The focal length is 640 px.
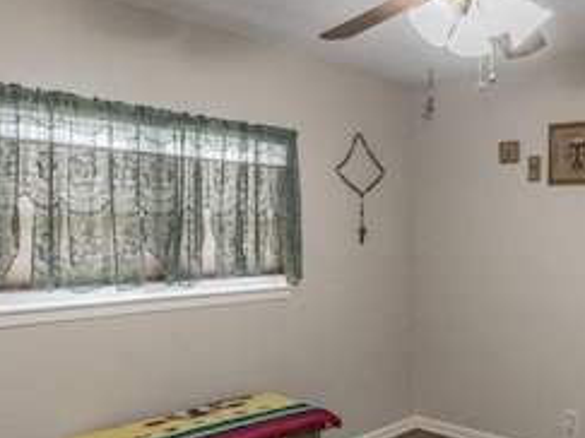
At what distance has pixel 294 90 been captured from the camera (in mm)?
3641

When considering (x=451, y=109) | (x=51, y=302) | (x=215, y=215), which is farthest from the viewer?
(x=451, y=109)

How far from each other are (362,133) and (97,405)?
2177mm

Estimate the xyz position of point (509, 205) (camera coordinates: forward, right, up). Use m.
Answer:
(3.81, 1.35, 0.08)

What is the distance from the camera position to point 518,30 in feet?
5.75

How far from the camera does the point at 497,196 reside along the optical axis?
388cm

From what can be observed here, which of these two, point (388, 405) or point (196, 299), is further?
point (388, 405)

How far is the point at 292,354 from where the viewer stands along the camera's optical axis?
3615 mm

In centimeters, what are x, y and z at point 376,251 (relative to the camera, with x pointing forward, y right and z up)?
(411, 57, -21)

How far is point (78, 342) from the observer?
9.26ft

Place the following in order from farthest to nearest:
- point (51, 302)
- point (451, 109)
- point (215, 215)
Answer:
point (451, 109) → point (215, 215) → point (51, 302)

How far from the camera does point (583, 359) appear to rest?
345 centimetres

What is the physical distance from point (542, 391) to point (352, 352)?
1.16 meters

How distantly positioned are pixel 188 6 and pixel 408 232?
6.95 feet

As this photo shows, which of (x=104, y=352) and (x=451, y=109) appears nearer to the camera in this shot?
(x=104, y=352)

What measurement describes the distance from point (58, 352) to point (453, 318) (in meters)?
2.43

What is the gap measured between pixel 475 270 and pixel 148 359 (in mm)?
2092

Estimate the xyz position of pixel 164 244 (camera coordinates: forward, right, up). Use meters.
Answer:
(3.11, -0.58, -0.12)

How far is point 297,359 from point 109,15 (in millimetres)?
2009

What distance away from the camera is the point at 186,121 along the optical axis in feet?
10.3

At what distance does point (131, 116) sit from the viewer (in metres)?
2.96

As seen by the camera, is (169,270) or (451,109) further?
(451,109)

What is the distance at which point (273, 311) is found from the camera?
11.6 feet
